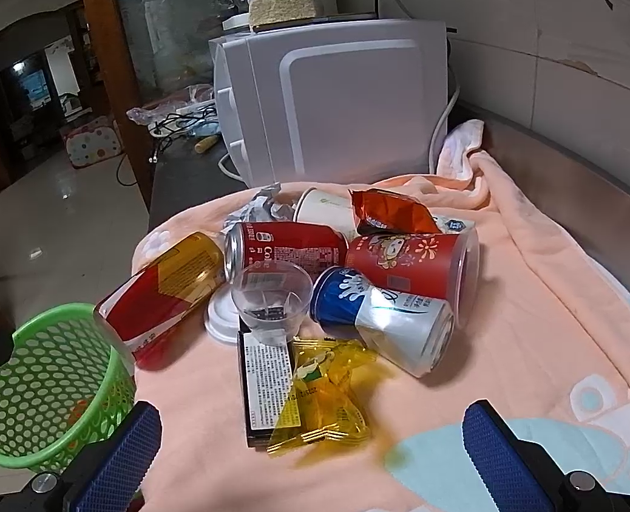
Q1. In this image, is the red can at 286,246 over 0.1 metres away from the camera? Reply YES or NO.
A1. YES

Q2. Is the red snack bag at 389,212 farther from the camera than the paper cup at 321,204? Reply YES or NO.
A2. NO

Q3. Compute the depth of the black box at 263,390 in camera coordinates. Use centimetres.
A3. Looks like 26.5 centimetres.

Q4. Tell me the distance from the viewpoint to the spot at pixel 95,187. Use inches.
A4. Close to 113.5 inches.

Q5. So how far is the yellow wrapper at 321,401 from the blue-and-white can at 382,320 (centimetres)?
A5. Somewhere around 7.4 centimetres.

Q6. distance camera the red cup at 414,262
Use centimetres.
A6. I'd say 30.3 centimetres.

